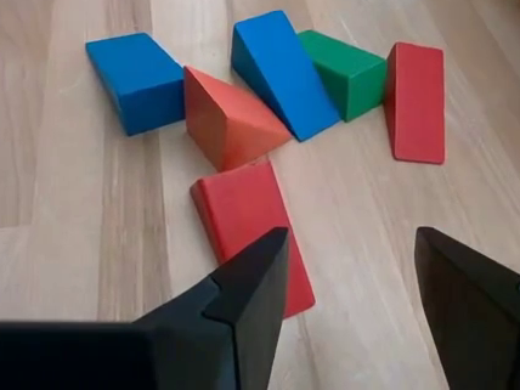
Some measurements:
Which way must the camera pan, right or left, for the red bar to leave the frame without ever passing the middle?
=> Left.
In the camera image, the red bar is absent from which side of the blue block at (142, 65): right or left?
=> Left.
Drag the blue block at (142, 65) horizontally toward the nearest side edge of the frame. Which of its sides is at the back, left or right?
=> Right.
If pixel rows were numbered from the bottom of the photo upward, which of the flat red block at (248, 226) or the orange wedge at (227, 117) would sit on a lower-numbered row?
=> The flat red block.
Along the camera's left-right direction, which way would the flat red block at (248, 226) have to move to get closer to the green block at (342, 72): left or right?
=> Right.
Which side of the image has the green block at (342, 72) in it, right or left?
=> Right.
